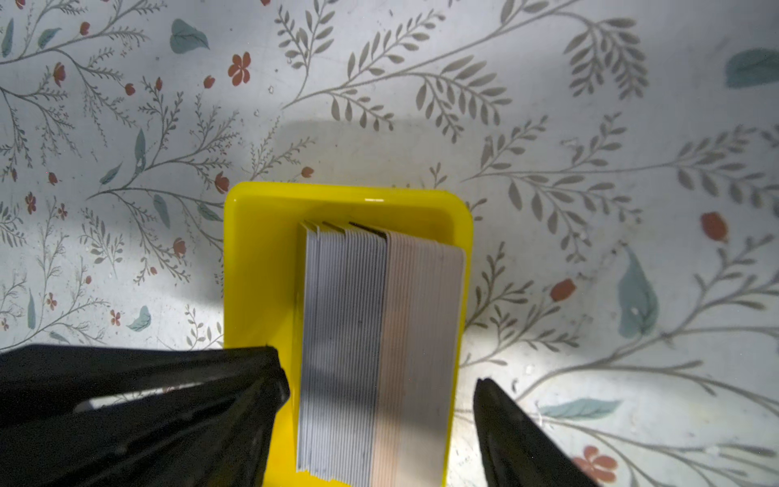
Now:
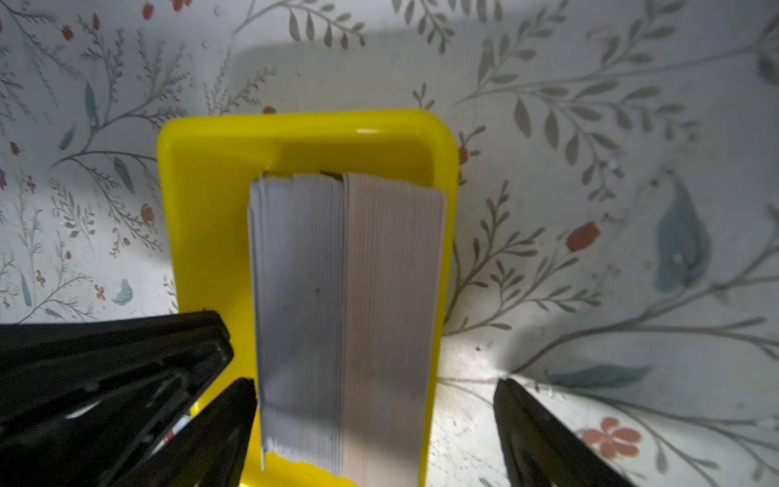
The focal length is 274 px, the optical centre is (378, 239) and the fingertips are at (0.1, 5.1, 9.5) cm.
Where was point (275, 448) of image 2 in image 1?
[309, 466]
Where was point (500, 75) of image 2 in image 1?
[498, 163]
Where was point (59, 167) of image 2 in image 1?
[97, 198]
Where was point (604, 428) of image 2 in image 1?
[586, 456]
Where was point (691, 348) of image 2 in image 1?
[650, 384]
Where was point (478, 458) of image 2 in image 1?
[478, 486]
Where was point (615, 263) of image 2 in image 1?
[588, 313]
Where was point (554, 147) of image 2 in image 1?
[539, 219]
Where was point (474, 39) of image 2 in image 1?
[479, 135]
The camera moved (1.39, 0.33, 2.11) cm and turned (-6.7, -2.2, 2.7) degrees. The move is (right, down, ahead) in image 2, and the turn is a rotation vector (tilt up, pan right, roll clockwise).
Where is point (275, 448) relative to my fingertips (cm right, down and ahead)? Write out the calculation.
Same point in image 1: (309, 466)
Lens distortion: small
Without the rotation = (309, 466) rotated by (6.7, 2.2, -2.7) degrees = (334, 417)
Disparity in x = 334 - 275 = 59 px
Pixels from centre = 334 - 378 = -44 px
Depth = (focal length × move right - pixels from centre × move ahead) / disparity = (274 × 1.39 - (-44) × 2.11) / 59 = (380.86 - (-92.84)) / 59 = 473.7 / 59 = 8.0 cm
Right of the camera ≈ -3.0 cm
Down from the camera ≈ 5.7 cm
From the fingertips = (right, down, depth) - fingertips = (-3.0, 5.7, 8.0) - (0.1, 5.1, 9.5) = (-3.1, 0.6, -1.5) cm
Between the fingers? maybe
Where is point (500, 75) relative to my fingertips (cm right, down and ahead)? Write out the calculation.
Same point in image 1: (498, 163)
Lens distortion: small, but non-square pixels can throw off triangulation
Estimated depth ≈ 8.6 cm
Right of the camera ≈ 3.9 cm
Down from the camera ≈ -4.8 cm
From the fingertips = (right, down, depth) - fingertips = (3.9, -4.8, 8.6) - (0.1, 5.1, 9.5) = (3.8, -9.9, -0.9) cm
Between the fingers? no
